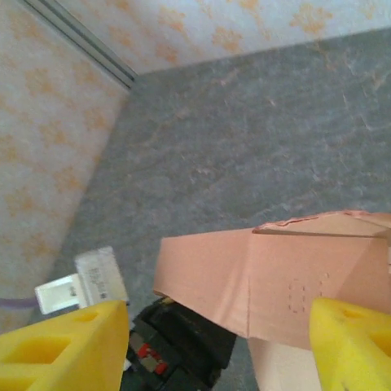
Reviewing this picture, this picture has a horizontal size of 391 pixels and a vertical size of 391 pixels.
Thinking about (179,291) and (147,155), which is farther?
(147,155)

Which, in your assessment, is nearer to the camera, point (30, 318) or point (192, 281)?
point (192, 281)

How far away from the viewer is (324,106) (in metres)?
0.39

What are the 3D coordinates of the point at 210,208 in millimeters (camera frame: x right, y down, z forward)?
(21, 17, 442)

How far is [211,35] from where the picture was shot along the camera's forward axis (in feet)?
1.68

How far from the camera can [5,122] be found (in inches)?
22.47

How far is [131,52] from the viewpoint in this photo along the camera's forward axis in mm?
644

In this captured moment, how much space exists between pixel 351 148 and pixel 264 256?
290 mm

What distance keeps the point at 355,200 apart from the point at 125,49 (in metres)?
0.53

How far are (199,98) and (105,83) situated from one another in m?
0.26

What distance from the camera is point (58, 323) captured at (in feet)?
0.26

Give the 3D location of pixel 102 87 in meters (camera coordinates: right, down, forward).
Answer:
(-0.199, -0.232, 0.693)

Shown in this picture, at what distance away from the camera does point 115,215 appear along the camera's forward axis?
0.57 metres

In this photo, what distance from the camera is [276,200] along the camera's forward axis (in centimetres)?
38.4

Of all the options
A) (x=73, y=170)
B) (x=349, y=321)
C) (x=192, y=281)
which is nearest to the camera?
(x=349, y=321)

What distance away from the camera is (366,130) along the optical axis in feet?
1.14

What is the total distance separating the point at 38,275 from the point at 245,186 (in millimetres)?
469

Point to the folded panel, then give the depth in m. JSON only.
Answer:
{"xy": [278, 281], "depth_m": 0.109}
